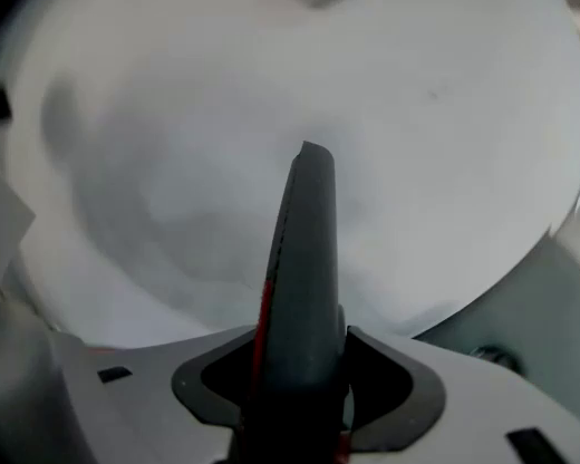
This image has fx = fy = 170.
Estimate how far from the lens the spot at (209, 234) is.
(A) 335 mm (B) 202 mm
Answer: (A) 335 mm
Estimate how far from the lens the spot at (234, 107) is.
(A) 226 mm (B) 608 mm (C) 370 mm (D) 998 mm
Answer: (A) 226 mm
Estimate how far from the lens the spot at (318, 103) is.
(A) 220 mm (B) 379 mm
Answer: (A) 220 mm
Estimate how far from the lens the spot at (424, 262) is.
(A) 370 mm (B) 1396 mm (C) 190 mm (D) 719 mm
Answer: (A) 370 mm
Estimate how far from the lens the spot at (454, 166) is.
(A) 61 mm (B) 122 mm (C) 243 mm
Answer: (C) 243 mm
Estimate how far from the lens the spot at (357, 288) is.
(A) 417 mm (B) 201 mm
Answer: (A) 417 mm
